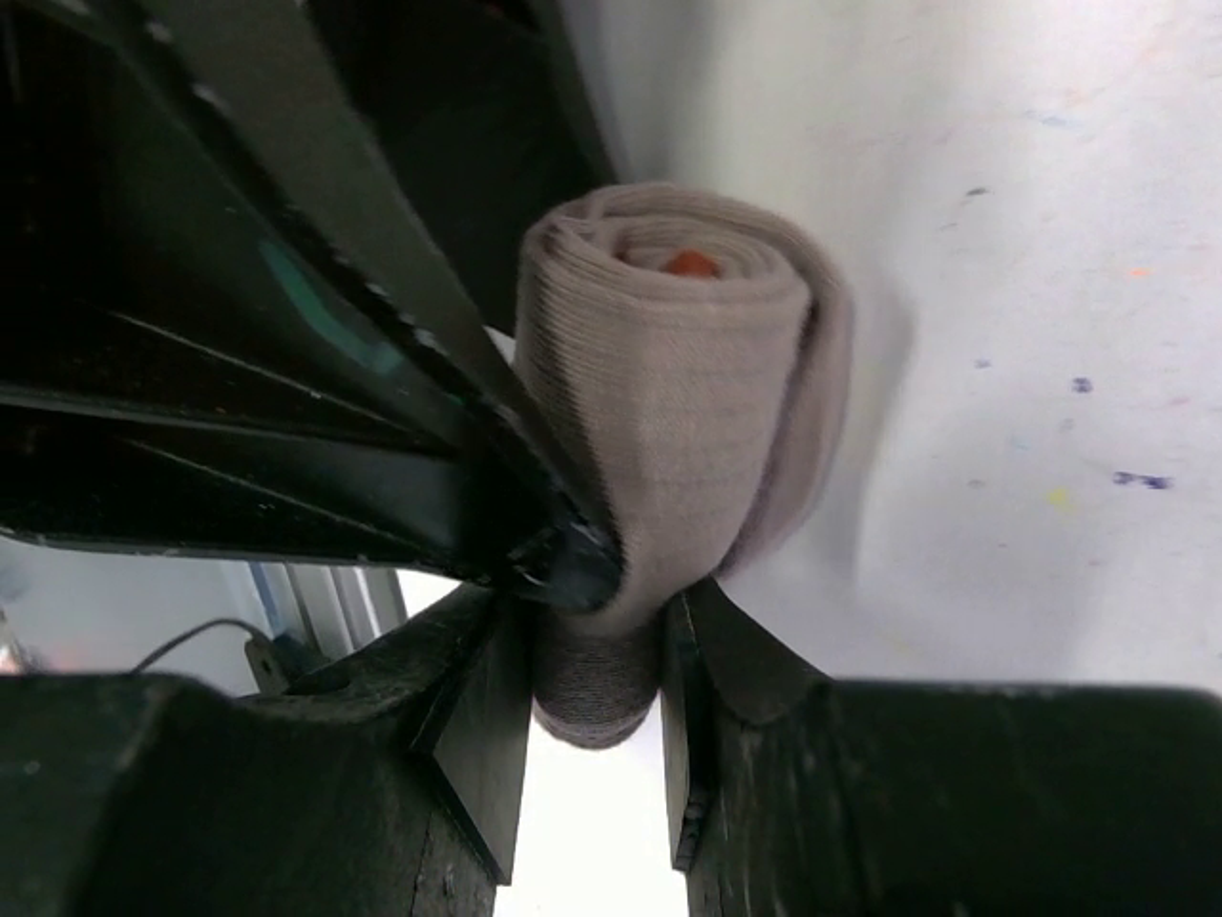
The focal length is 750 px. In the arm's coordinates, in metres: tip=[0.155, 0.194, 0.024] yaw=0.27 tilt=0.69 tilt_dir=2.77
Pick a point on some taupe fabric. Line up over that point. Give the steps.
Taupe fabric: at (694, 390)
Going straight down, the gripper lands at: (646, 510)
Error right in the image ≈ 0.030 m
Error up in the image ≈ 0.047 m
Image right, in the arm's axes = (cos(yaw), sin(yaw)) = (cos(0.27), sin(0.27)) = (0.964, 0.267)
Image up, in the arm's axes = (-sin(yaw), cos(yaw)) = (-0.267, 0.964)
Move = error right × image right + error up × image up = 0.030 × (0.964, 0.267) + 0.047 × (-0.267, 0.964) = (0.016, 0.053) m
Goal = tip + move = (0.155, 0.194) + (0.016, 0.053) = (0.171, 0.247) m
Length of the move = √(0.016² + 0.053²) = 0.055 m
Lined up before moving (within 0.02 m)? 0.055 ≥ 0.02, so no
